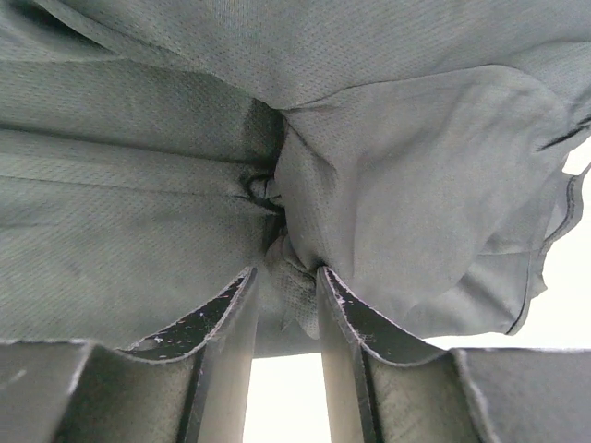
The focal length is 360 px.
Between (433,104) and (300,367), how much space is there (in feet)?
0.502

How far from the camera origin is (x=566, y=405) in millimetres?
30

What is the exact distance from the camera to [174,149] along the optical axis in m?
0.129

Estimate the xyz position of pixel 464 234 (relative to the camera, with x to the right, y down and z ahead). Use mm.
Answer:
(91, 6, 194)

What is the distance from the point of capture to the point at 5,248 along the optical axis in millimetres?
120

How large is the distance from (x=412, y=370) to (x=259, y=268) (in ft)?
0.409

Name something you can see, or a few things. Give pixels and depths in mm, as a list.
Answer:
- black t-shirt [138, 185]: 127 mm

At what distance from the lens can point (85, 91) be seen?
0.110 metres

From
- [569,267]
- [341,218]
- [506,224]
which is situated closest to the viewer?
[341,218]

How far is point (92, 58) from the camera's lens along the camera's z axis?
0.345 feet

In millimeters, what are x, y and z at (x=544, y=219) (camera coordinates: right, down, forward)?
(152, -3, 219)

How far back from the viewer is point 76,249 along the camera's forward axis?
0.129 m

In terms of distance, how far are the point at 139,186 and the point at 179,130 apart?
0.024 m

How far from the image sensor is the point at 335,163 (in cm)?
13.5

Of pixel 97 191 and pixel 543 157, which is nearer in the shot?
pixel 97 191

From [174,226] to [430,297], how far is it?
0.489 feet

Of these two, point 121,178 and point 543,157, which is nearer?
point 121,178

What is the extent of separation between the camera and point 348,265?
6.14 inches
